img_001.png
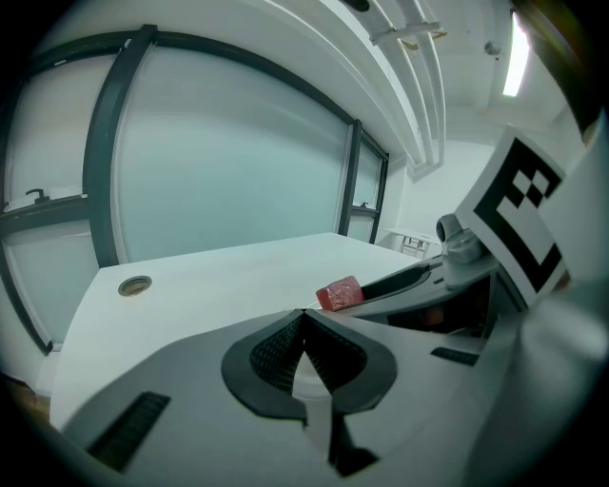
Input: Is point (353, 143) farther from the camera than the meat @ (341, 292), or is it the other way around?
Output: Point (353, 143)
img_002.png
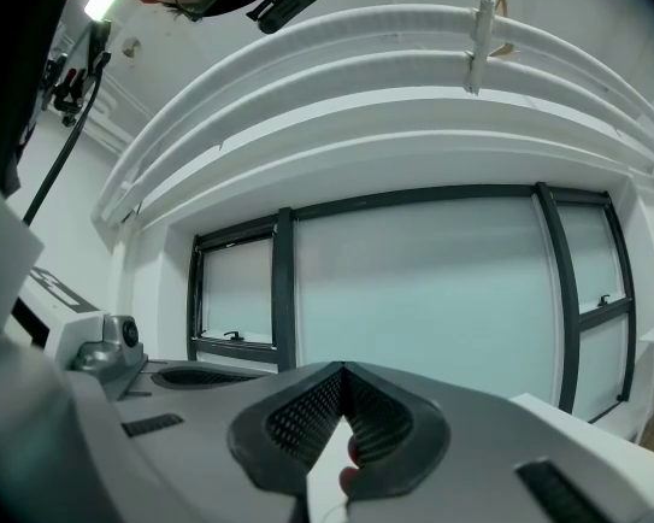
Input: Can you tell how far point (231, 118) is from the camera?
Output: 701 mm
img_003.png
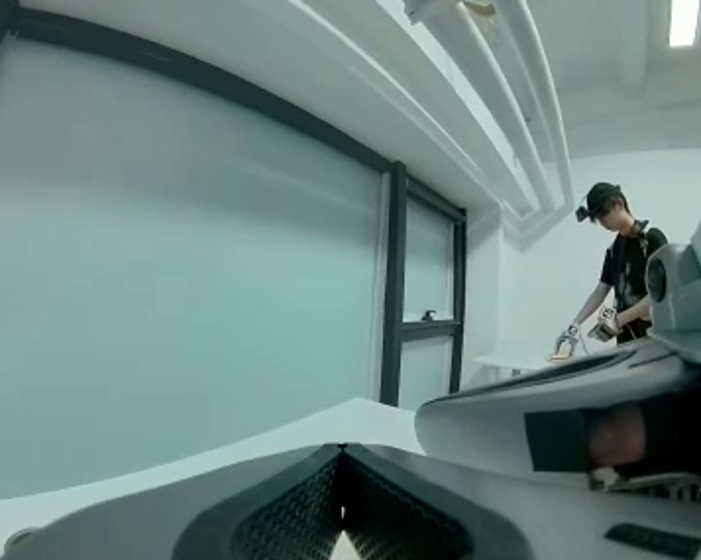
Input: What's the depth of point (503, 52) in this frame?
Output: 2079 mm
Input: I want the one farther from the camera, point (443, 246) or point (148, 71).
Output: Point (443, 246)
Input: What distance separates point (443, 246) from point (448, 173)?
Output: 582 mm
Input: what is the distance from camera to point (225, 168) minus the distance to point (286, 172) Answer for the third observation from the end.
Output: -252 mm
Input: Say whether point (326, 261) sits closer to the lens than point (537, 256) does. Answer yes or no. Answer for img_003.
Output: Yes
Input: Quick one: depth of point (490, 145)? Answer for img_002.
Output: 591 mm
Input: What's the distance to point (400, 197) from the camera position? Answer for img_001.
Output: 1695 mm
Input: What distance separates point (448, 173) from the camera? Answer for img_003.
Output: 1607 mm
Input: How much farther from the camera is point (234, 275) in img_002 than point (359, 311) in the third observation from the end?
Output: 1189 mm
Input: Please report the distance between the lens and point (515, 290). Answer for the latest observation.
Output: 2750 mm
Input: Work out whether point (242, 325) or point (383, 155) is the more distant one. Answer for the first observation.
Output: Point (383, 155)
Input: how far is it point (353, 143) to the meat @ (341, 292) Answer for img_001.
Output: 1471 mm
